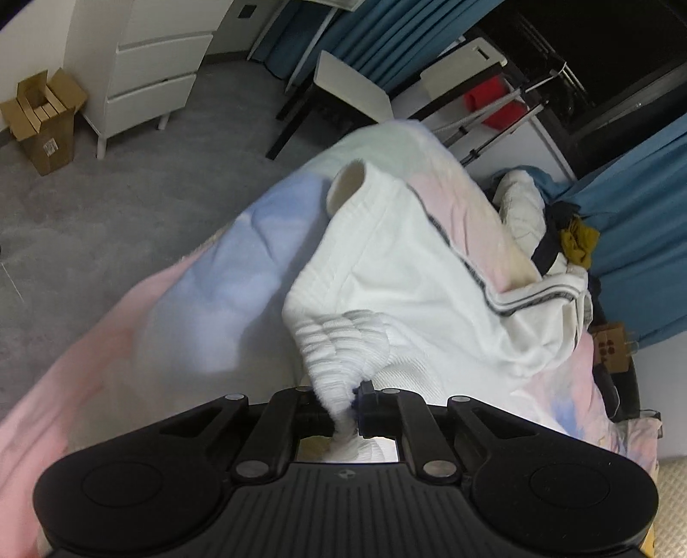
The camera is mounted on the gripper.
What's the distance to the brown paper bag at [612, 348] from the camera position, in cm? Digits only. 153.3
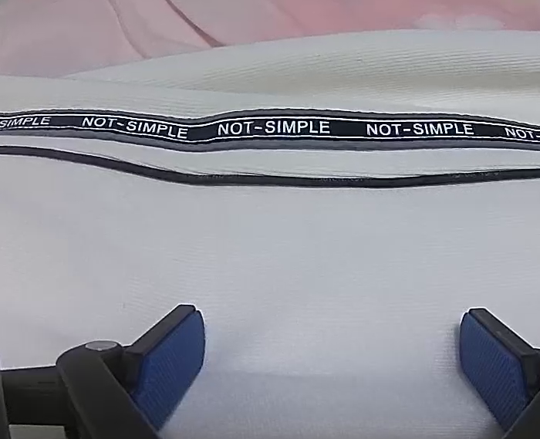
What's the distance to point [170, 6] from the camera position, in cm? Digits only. 36.3
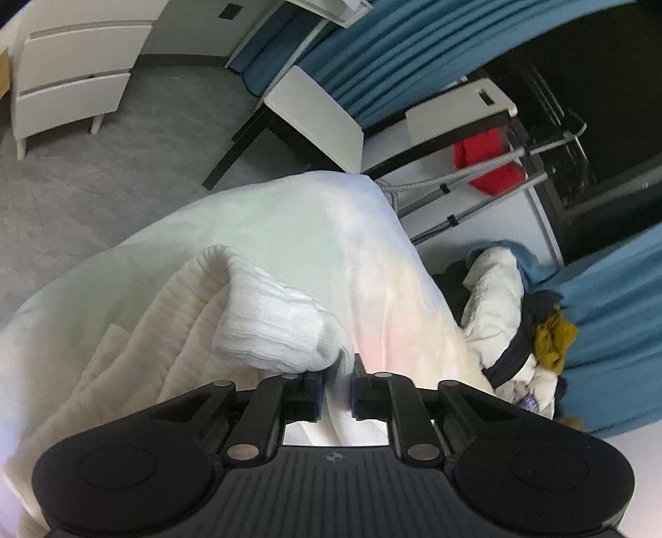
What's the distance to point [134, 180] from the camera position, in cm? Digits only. 91.6
